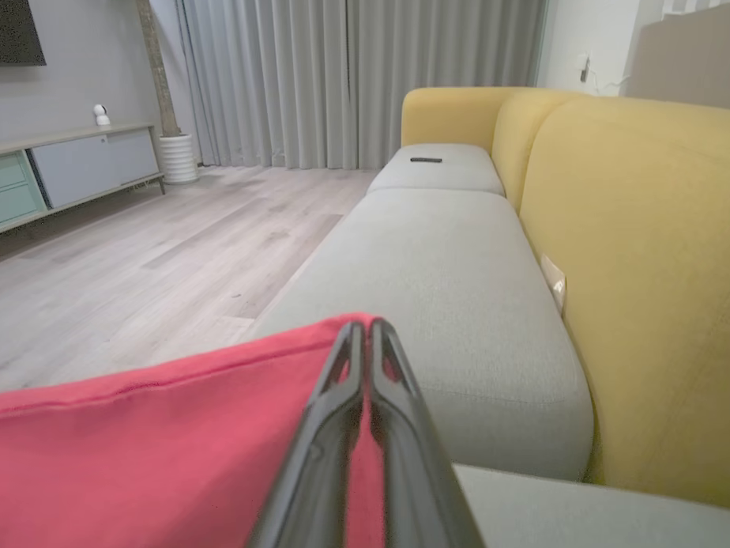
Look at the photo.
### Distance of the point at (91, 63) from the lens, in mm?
2636 millimeters

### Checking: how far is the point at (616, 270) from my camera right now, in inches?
22.2 inches

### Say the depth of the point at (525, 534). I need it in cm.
31.9 centimeters

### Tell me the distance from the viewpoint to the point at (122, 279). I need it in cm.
165.8 centimeters

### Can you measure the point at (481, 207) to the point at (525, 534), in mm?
1064 millimeters

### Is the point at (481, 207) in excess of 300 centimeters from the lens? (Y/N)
N

